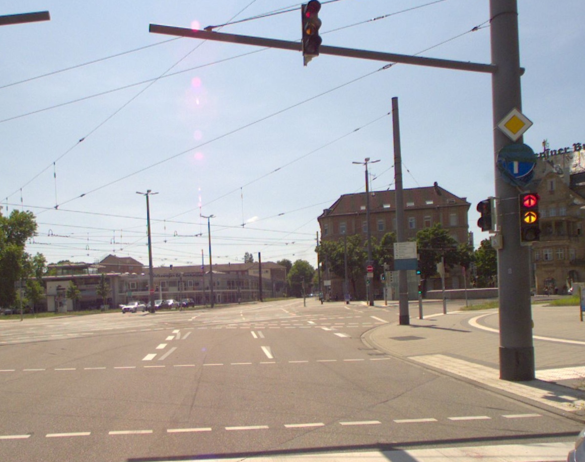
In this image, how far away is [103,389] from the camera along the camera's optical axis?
7749 mm

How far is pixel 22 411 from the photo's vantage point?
19.6 feet

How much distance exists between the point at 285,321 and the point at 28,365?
690 inches

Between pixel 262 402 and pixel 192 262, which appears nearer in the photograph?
pixel 262 402

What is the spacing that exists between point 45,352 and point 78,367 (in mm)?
3875

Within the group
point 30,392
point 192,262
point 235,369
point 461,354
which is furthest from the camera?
point 192,262

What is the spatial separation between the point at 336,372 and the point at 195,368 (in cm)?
308

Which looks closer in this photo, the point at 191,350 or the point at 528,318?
the point at 191,350

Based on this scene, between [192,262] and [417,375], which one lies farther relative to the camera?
[192,262]

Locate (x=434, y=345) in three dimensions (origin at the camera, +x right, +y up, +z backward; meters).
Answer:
(3.91, -3.29, -14.60)

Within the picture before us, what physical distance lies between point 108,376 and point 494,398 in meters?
6.90

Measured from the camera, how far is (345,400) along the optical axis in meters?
7.30

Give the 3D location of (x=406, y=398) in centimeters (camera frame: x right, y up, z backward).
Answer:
(167, -250, -752)

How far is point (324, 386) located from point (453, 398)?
201 centimetres

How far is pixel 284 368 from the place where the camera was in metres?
10.5

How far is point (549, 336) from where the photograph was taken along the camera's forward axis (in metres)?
15.0

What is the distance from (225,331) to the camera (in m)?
20.8

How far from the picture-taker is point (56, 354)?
1344cm

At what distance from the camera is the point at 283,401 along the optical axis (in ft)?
23.0

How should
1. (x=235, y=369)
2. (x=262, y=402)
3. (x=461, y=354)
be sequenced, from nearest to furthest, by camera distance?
(x=262, y=402)
(x=235, y=369)
(x=461, y=354)

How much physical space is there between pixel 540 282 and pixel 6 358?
295ft

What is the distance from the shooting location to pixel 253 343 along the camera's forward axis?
1607cm

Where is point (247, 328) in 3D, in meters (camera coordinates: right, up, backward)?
(-2.13, -4.52, -22.40)
